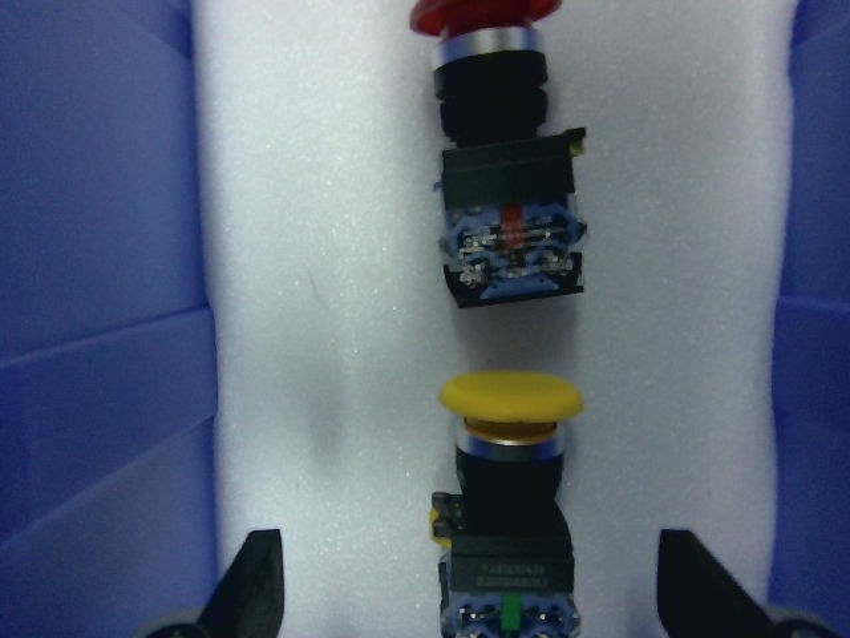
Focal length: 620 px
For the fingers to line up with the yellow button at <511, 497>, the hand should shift 10 mm to the right.
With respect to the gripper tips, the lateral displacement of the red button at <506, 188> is 7 mm to the right.
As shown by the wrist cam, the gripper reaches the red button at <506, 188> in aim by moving up.
